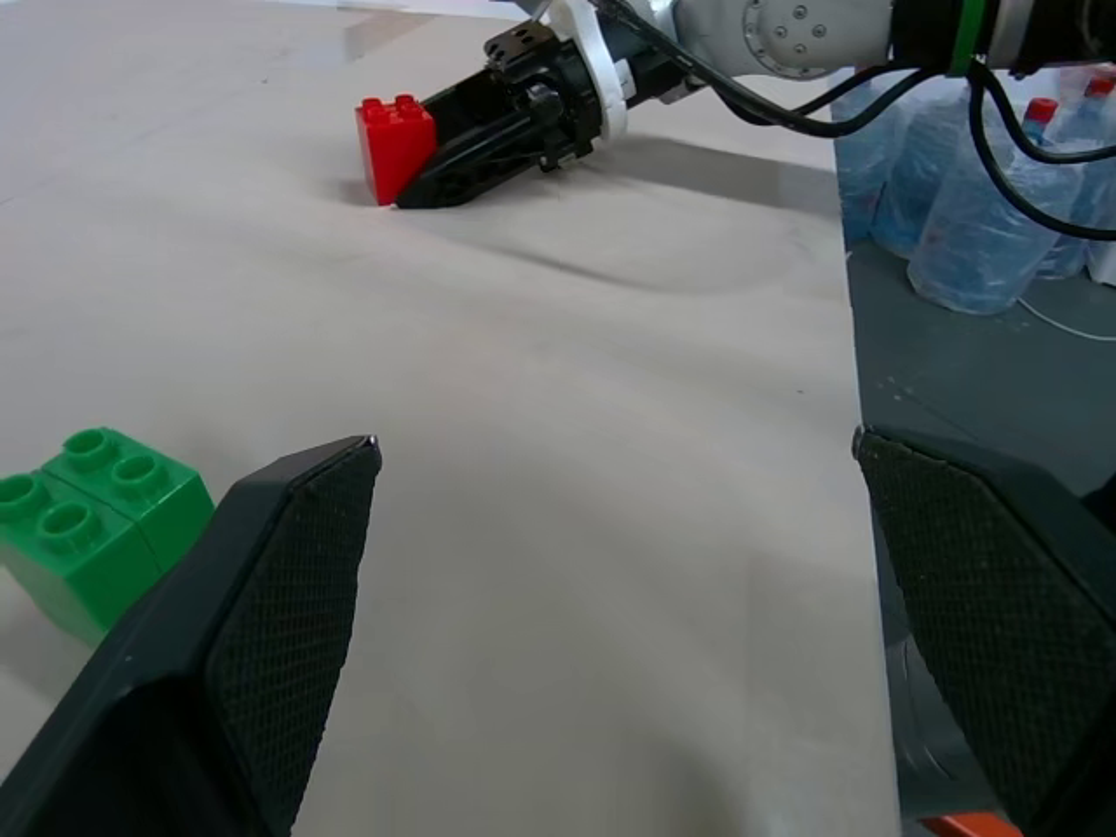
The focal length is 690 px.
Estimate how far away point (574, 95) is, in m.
0.303
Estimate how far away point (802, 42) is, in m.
0.301
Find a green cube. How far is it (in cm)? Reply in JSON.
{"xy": [88, 525], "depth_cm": 13.2}
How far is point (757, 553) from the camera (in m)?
0.184
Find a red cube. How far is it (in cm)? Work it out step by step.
Location: (393, 147)
Opposite edges: (363, 154), (436, 142)
Span in the image = √((436 - 363)² + (154 - 142)²) = 74 px
Real span ≈ 3.2 cm
Depth = focal length · real span / span in the image = 690 · 3.2 / 74 = 29.8 cm
